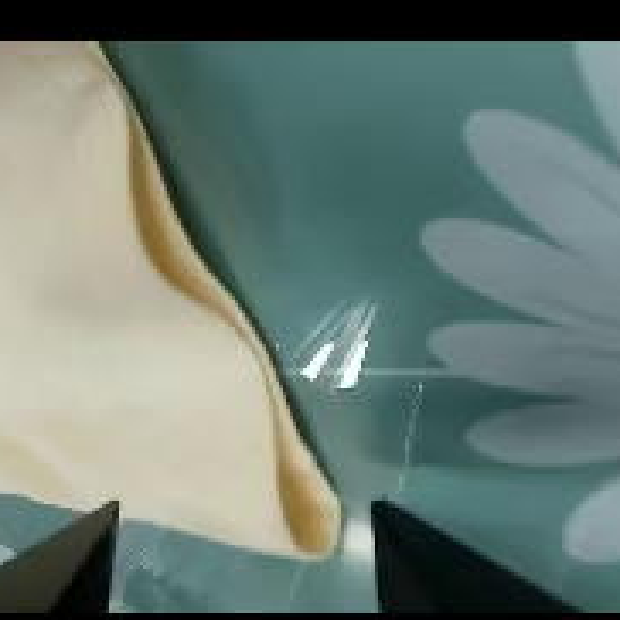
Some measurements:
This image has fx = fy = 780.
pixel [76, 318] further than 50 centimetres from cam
no

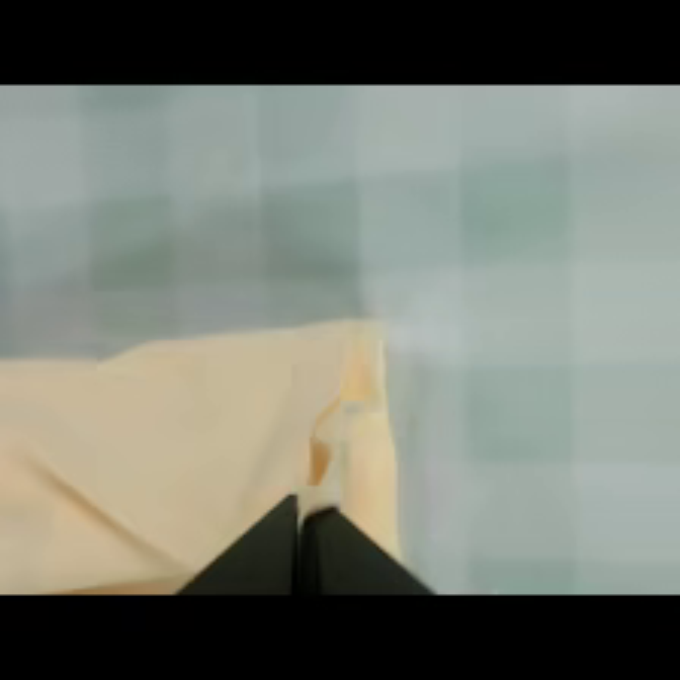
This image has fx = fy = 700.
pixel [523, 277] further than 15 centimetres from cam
yes

